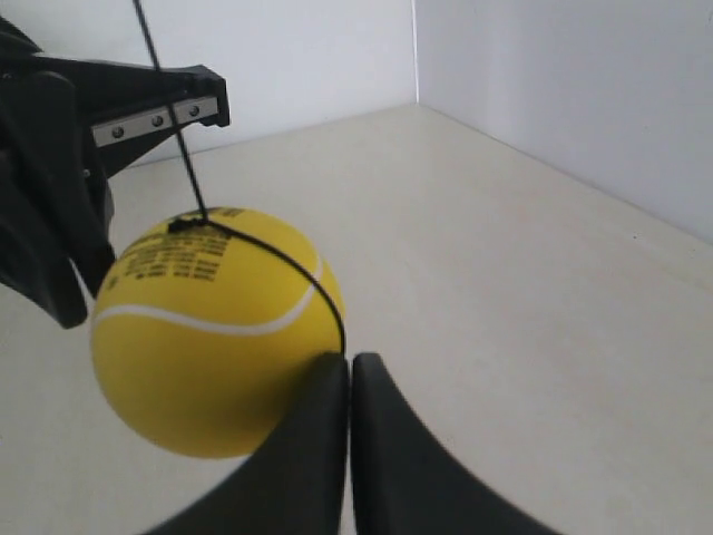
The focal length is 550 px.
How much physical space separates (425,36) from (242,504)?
0.84 metres

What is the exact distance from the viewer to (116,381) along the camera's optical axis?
4.20 inches

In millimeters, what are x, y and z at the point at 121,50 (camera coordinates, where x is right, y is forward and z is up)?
(-293, 696, 243)

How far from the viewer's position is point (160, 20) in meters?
0.70

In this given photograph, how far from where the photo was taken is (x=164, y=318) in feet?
0.34

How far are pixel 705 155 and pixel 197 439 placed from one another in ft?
1.54

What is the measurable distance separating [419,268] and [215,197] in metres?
0.29

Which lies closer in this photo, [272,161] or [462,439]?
[462,439]

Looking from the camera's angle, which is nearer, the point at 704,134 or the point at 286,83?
the point at 704,134

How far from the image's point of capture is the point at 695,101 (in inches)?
17.22

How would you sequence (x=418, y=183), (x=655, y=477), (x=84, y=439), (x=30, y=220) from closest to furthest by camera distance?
(x=30, y=220) → (x=655, y=477) → (x=84, y=439) → (x=418, y=183)

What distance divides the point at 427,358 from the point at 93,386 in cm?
22.9

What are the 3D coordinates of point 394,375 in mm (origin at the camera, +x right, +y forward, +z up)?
(26, 356, -85)

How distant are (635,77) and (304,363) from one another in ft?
1.60

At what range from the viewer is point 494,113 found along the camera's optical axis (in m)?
0.71

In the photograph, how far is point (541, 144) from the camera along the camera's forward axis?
63.6 cm

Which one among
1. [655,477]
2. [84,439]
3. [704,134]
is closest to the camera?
[655,477]

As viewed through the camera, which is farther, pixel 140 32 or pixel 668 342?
pixel 140 32

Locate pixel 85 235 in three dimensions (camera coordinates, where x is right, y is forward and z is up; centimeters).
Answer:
(-7.5, 15.4, 0.2)

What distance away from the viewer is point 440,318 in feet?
1.32

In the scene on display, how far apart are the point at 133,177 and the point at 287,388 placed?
705mm

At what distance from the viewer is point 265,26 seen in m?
0.74

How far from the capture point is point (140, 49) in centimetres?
70.2
